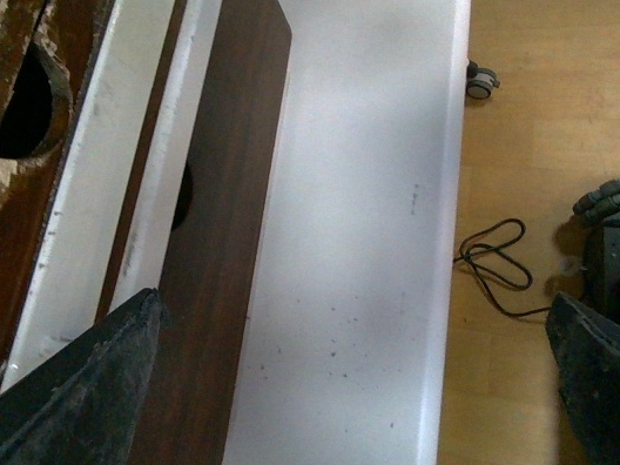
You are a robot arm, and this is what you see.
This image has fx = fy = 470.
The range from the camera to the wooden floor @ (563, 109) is 100.5 cm.
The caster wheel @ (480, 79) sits 100.6 cm from the camera.
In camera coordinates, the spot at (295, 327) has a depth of 30.0 cm.
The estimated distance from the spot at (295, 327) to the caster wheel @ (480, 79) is 89.1 cm.
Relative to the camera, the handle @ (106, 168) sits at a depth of 17.0 cm.
